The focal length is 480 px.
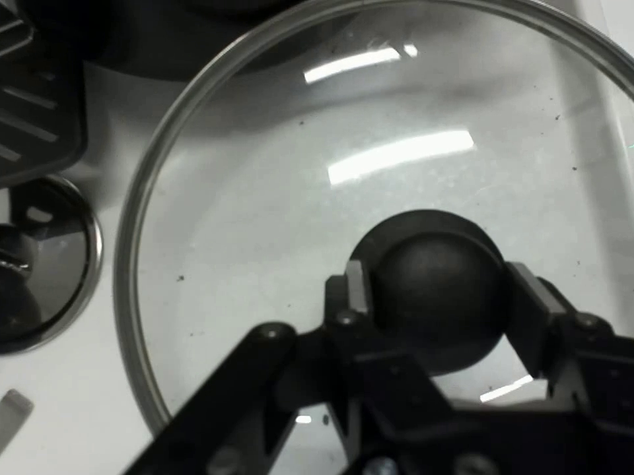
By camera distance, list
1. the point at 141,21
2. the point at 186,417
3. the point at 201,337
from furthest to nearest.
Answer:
1. the point at 201,337
2. the point at 141,21
3. the point at 186,417

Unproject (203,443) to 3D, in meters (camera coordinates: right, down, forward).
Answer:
(-0.020, 0.036, 0.086)

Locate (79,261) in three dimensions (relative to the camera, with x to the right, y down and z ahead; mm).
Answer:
(-134, 14, 282)

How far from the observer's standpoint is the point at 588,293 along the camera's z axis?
10.07 inches

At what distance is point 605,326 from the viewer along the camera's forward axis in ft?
0.395

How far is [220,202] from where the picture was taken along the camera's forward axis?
11.16 inches

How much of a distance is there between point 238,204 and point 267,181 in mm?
21

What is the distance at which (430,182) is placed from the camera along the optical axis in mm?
275

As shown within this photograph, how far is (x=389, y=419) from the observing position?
0.085m

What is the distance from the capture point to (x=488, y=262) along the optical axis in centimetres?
15.8

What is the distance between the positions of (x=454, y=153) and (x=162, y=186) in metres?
0.171

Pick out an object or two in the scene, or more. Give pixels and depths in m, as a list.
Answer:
- black slotted spatula (6, 125): 0.252 m

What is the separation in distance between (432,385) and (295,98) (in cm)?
22.9

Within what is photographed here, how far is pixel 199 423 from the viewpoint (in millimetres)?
90

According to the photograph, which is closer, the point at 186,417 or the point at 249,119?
the point at 186,417

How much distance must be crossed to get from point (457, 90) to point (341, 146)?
76 millimetres

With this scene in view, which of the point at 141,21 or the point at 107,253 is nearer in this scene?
the point at 141,21

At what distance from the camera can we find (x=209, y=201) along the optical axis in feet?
0.932
